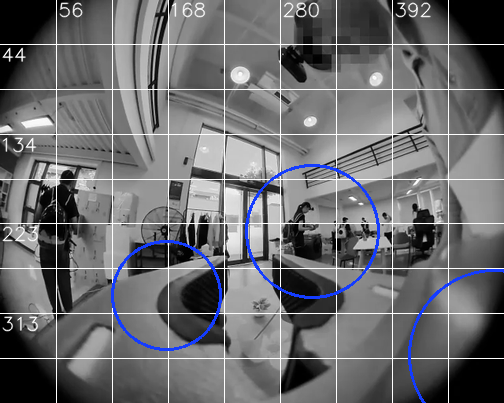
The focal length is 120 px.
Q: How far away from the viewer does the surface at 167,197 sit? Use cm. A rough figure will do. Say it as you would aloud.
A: Two hundred forty-one centimetres
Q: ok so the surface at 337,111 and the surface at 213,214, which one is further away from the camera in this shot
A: The surface at 337,111
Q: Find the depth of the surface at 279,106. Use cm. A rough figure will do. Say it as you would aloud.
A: Three hundred forty-eight centimetres
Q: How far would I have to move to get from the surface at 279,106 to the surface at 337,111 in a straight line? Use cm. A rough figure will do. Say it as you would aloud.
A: Three hundred three centimetres
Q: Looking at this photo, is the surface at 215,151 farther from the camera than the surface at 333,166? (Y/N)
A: N
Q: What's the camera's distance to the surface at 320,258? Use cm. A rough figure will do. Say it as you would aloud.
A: Three hundred fifty-seven centimetres
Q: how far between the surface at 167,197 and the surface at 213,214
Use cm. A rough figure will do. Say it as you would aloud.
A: One hundred nineteen centimetres
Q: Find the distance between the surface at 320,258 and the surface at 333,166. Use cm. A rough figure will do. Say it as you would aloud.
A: Three hundred sixty-six centimetres
